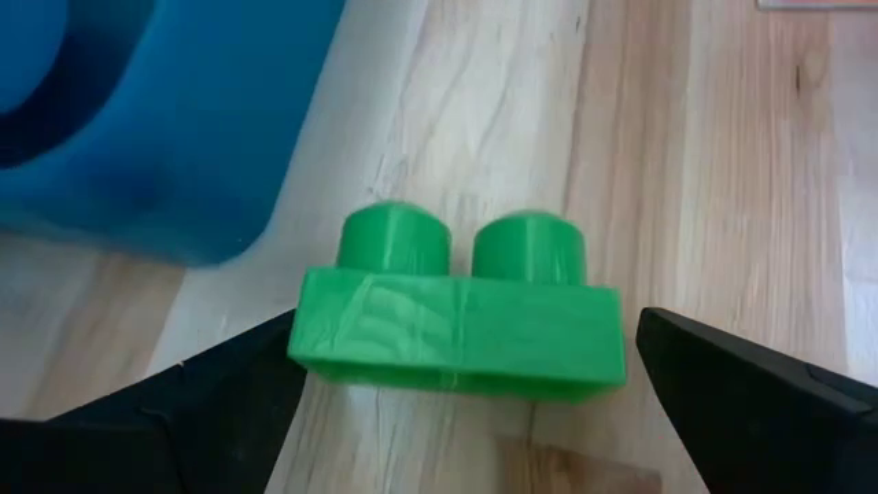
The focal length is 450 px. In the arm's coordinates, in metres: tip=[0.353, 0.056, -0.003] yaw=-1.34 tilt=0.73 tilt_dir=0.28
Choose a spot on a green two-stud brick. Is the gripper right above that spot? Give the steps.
Green two-stud brick: at (508, 331)
Spot straight below the gripper: (482, 328)
Gap right in the picture ≈ 0.004 m
Gap up in the picture ≈ -0.006 m
Picture right, in the arm's axes = (cos(yaw), sin(yaw)) = (cos(-1.34), sin(-1.34)) = (0.229, -0.973)
Picture up, in the arm's axes = (-sin(yaw), cos(yaw)) = (0.973, 0.229)
Move = gap right * picture right + gap up * picture up = 0.004 * (0.229, -0.973) + (-0.006) * (0.973, 0.229) = (-0.005, -0.005) m
Goal = tip + move = (0.353, 0.056) + (-0.005, -0.005) = (0.348, 0.051) m
Distance to move = sqrt((-0.005)^2 + (-0.005)^2) = 0.007 m
Lined up (within 0.02 m)? 0.007 < 0.02, so yes
